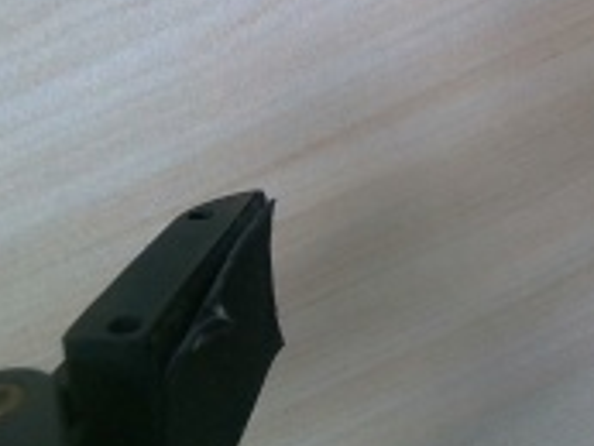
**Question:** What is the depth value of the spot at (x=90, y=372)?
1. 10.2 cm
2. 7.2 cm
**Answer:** 2

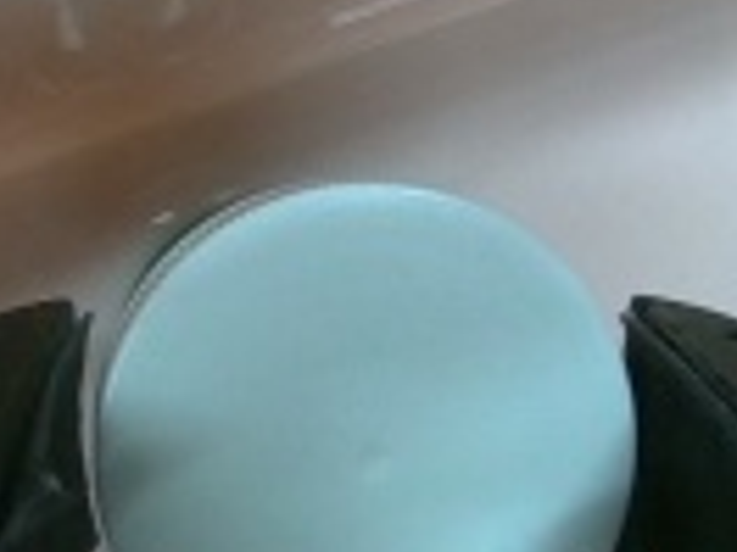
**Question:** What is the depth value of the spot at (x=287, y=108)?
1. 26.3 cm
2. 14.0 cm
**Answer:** 2

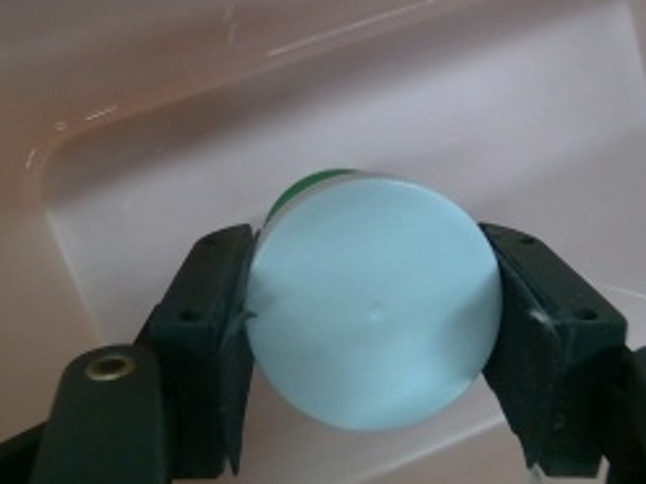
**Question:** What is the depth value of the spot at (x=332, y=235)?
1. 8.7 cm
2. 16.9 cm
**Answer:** 1

